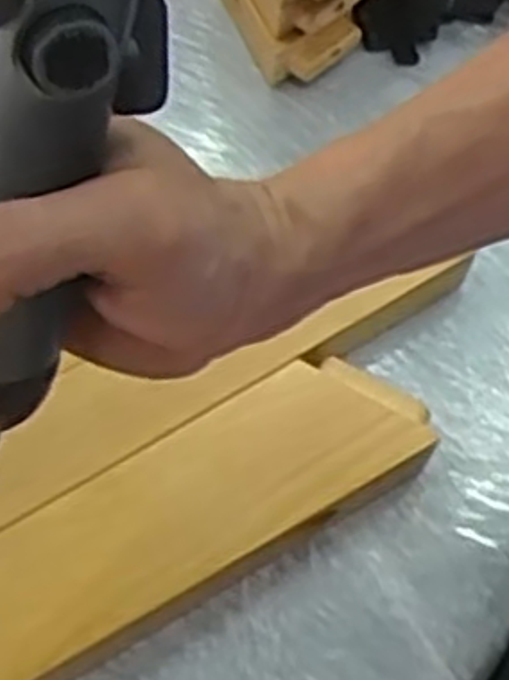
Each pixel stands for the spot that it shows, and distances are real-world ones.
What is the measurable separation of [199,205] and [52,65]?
58mm

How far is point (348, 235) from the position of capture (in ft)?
1.023

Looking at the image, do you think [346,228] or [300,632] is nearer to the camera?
[346,228]

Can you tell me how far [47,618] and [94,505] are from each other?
0.048 meters

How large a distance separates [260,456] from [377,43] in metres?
0.303

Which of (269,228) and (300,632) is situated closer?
(269,228)

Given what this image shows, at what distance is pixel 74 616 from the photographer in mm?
453

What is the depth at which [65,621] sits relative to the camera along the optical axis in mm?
451

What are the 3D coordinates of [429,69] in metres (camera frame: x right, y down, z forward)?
(0.105, -0.163, 0.694)

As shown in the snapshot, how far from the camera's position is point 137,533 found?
0.472 metres

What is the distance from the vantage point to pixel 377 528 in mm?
517

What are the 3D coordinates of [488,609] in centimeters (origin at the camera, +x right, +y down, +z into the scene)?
(9.5, 10.9, 51.1)

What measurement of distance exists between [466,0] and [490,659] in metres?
0.389

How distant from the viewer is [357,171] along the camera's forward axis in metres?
0.318

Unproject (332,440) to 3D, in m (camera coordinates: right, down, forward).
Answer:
(0.033, 0.042, 0.510)

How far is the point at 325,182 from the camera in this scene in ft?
1.037

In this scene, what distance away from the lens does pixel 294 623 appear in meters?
0.490

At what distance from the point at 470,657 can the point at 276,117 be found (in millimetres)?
303

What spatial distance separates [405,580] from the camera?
0.509 meters

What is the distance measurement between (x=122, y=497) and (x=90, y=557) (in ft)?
0.092
